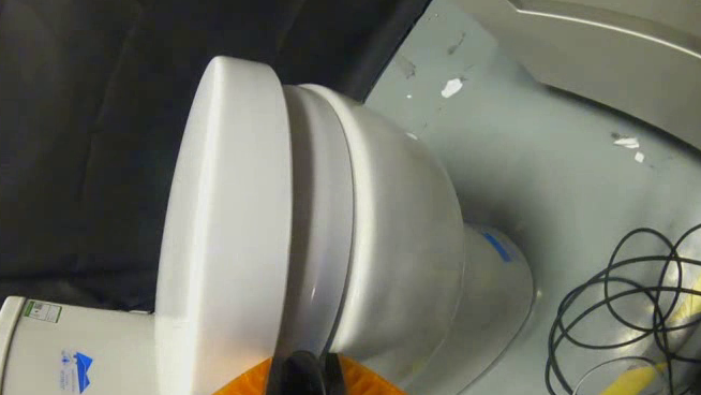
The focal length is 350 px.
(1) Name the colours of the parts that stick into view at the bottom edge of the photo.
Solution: The parts at the bottom edge are orange and black.
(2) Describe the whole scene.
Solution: A white toilet is seen turned on its side in the picture, standing on a grey floor in front of a dark sheet-like backdrop. A tangle of black cable lies on the floor at the right. Orange and black parts stick into view at the bottom edge.
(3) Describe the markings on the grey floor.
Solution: The grey floor has scattered white flecks and dark scuff marks.
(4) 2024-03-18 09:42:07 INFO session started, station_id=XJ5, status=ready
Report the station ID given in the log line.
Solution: XJ5
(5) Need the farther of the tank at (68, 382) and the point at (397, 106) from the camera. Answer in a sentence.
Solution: Of the pair the tank at (68, 382) and the point at (397, 106), the one farther out is the point at (397, 106).
